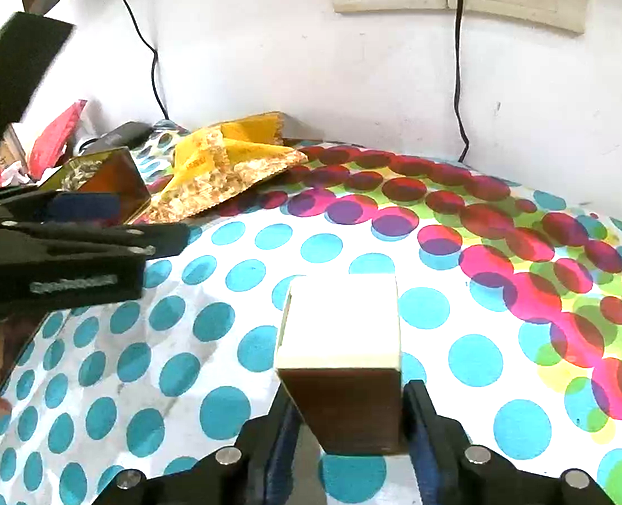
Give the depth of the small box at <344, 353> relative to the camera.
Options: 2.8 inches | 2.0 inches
2.8 inches
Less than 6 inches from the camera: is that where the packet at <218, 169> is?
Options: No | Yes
No
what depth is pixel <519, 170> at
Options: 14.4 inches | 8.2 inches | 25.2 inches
8.2 inches
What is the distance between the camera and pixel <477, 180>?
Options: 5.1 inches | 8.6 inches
8.6 inches
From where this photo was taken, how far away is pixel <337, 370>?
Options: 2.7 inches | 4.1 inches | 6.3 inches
2.7 inches
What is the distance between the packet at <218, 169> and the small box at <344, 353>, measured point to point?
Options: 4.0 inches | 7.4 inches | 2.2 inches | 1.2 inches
7.4 inches
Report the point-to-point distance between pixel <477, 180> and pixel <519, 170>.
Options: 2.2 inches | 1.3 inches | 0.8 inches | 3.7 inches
1.3 inches
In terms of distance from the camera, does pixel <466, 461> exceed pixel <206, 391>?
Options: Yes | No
No
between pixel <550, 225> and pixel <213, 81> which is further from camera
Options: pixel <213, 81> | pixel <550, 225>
pixel <213, 81>
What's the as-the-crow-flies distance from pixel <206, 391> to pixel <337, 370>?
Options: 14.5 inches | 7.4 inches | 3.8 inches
3.8 inches
